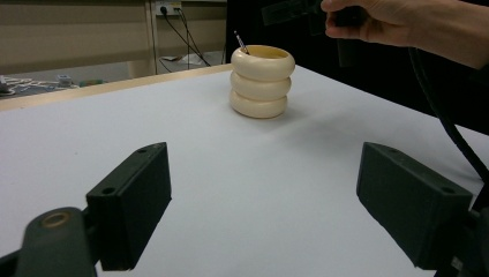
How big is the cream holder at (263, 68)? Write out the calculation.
Actual span: about 9.6 cm
Edges: (231, 79), (290, 83)
Span in pixels = sqrt((290 - 231)^2 + (83 - 79)^2) = 59 px
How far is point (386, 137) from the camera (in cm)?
40.8
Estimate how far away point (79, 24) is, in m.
1.31
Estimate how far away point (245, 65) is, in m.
0.37
